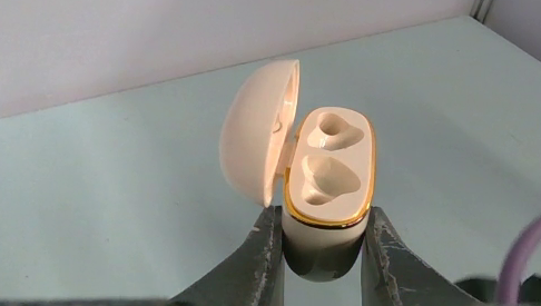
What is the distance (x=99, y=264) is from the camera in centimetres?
47.0

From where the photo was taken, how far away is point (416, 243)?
510mm

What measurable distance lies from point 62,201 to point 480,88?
2.050 ft

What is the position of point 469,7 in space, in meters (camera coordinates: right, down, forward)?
(0.417, -0.306, 0.959)

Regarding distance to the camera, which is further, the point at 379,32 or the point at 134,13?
the point at 379,32

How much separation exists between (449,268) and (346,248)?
0.41 metres

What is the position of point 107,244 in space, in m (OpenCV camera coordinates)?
(-0.155, 0.089, 0.486)

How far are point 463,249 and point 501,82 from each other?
1.294 feet

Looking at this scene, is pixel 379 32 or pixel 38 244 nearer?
pixel 38 244

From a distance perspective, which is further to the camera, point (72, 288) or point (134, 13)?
point (134, 13)

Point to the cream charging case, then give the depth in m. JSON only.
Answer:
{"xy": [330, 188], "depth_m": 0.131}

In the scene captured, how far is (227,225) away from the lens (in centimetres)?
51.4

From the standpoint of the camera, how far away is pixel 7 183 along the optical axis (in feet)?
1.75

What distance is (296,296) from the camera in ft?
1.50

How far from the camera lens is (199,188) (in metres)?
0.55

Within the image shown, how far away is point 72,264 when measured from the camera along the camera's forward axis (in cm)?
46.8

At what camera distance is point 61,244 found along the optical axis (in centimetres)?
48.3

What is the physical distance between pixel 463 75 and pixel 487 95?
0.197 feet
